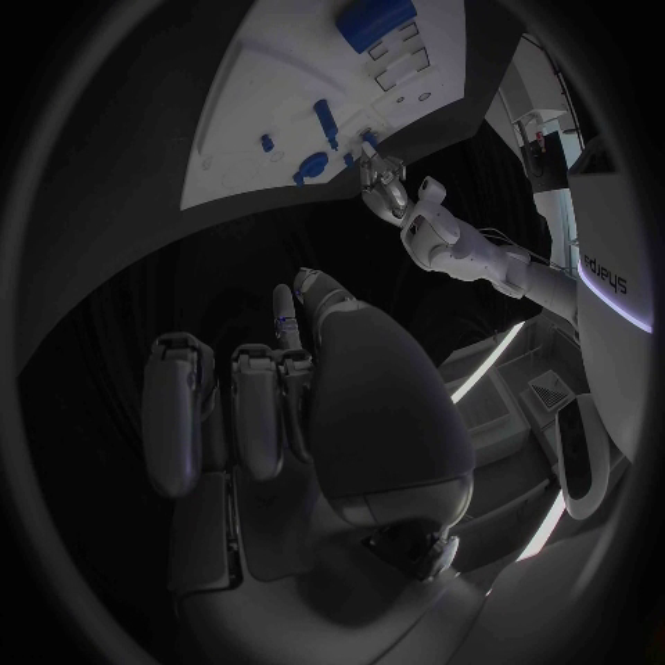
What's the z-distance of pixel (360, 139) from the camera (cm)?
Depth: 28.4 centimetres.
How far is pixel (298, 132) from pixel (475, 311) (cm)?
About 133.2 centimetres apart.
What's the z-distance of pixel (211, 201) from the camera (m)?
Roughly 0.250 metres from the viewpoint.
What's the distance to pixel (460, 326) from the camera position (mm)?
About 1099 millimetres from the camera.
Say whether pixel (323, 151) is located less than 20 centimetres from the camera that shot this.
no
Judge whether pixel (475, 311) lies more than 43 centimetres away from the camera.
yes
